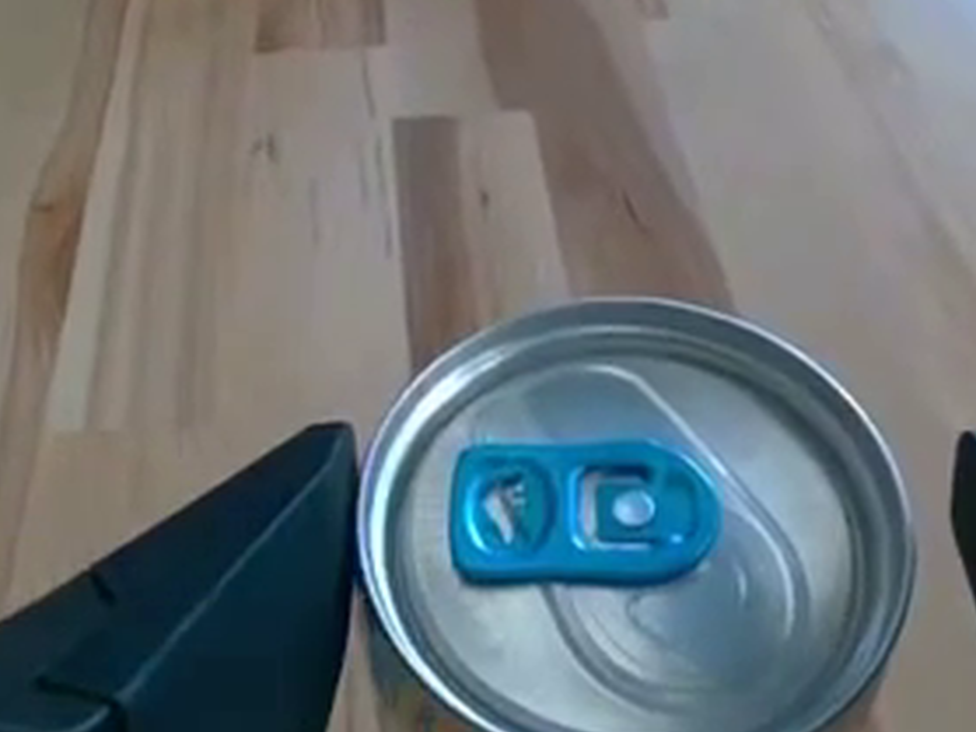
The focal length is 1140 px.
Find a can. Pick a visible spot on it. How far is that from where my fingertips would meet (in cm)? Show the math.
Where the fingertips would meet: pixel (687, 473), depth ≈ 10.9 cm
Can: pixel (638, 537), depth ≈ 10.6 cm
Ahead = object depth - fingertip depth = 10.6 - 10.9 = -0.3 cm
Right of the fingertips ≈ -0.5 cm
Down from the fingertips ≈ 0.6 cm
Distance = √(ahead² + right² + down²) = √((-0.3)² + (-0.5)² + 0.6²) = 0.8 cm
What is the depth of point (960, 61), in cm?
39.9
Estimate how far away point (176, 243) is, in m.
0.315
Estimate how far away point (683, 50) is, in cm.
39.4
